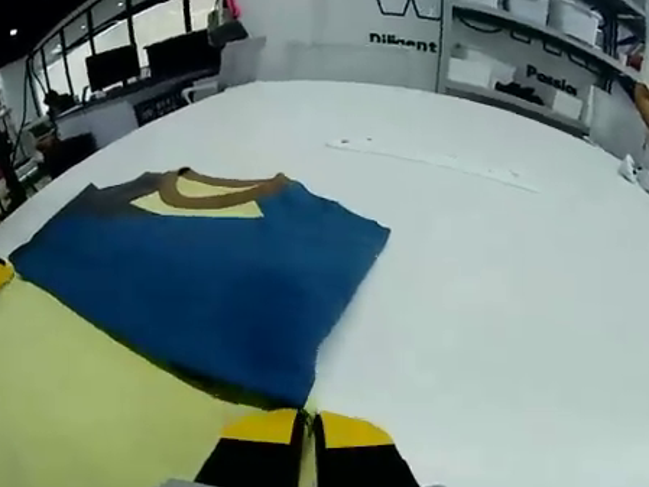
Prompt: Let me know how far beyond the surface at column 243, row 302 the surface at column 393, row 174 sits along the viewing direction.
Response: 151mm

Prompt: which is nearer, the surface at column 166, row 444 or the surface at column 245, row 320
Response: the surface at column 166, row 444

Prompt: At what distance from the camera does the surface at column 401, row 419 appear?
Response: 115mm

